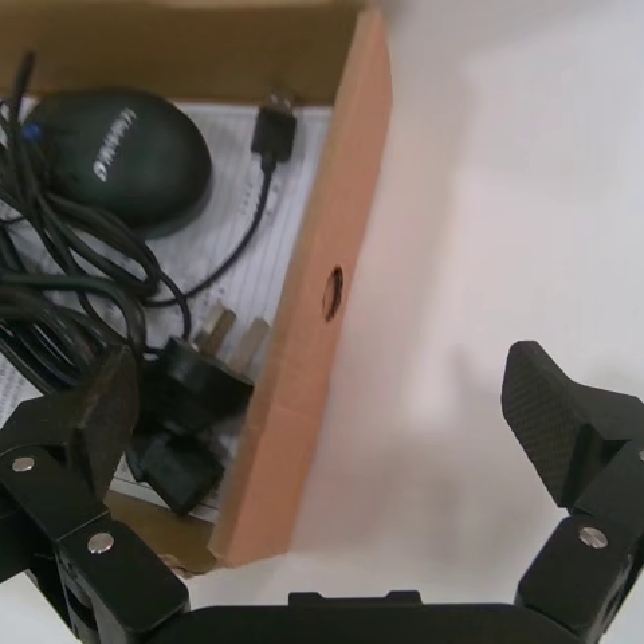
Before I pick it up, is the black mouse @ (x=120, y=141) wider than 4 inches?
no

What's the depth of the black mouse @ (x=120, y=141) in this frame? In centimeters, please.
Roughly 22.7 centimeters from the viewpoint.

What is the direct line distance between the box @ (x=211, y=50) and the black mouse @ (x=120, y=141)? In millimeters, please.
51 millimeters or so.

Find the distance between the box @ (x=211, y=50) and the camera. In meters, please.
The depth is 0.229 meters.

